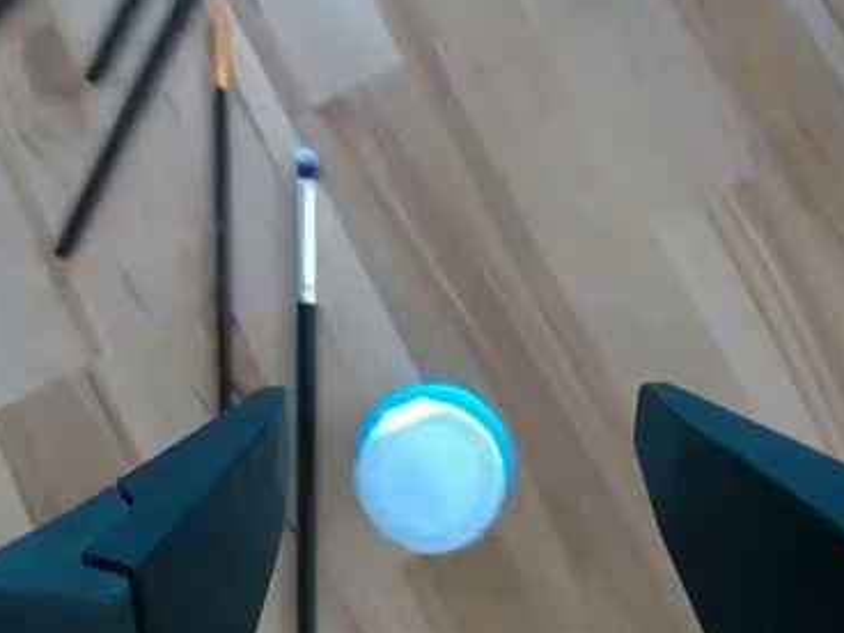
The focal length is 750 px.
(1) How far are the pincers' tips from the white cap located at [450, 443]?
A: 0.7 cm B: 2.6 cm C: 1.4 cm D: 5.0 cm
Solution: D
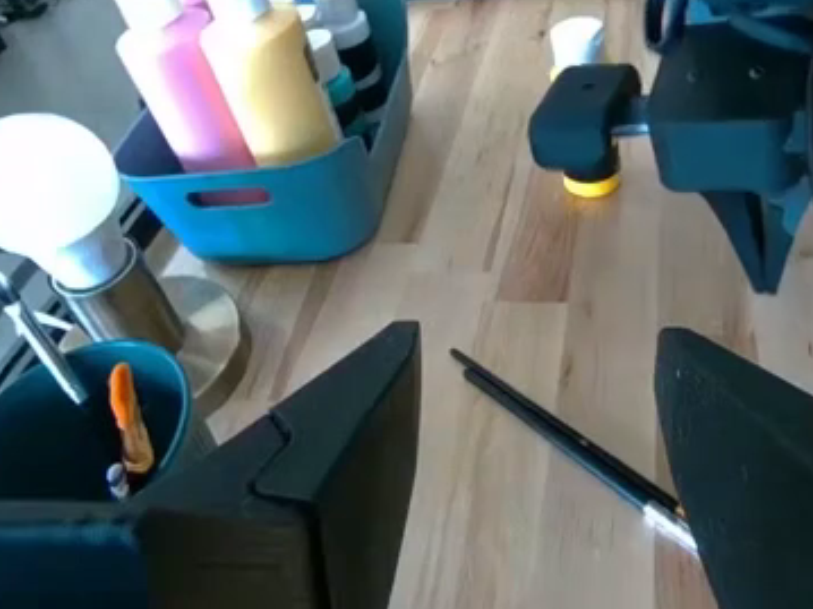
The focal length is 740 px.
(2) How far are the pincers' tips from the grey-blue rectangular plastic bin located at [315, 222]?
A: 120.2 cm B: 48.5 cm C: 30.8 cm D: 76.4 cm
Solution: C
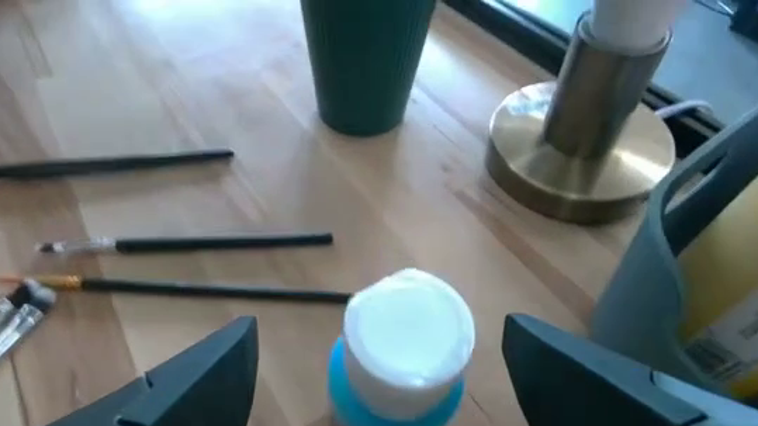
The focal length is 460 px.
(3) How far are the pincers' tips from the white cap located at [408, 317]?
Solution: 1.8 cm
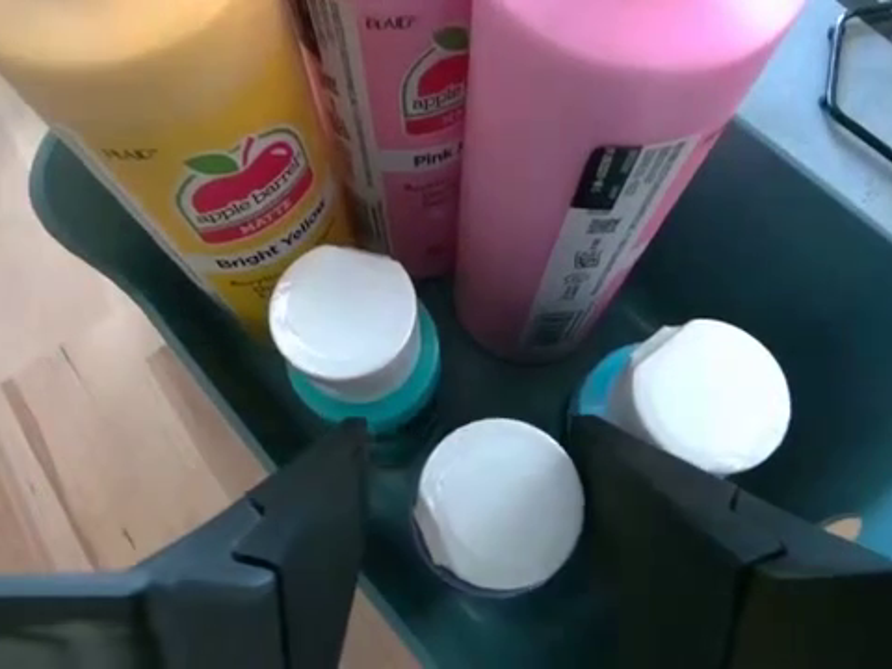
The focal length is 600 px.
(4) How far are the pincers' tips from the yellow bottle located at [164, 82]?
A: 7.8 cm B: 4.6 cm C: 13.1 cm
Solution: A
